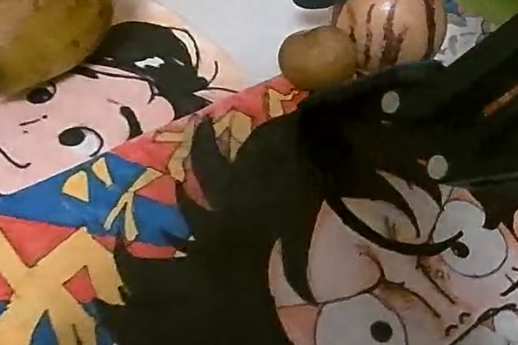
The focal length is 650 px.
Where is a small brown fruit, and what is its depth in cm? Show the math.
Location: (314, 59)
Endpoints: (280, 68), (354, 48)
Size in the image = sqrt((354 - 280)^2 + (68 - 48)^2) = 77 px
Physical size ≈ 3.0 cm
Depth = focal length * physical size / size in the image = 650 * 3.0 / 77 = 25.3 cm
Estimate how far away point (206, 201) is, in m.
0.21
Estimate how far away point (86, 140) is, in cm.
22.5
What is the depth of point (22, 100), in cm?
23.4
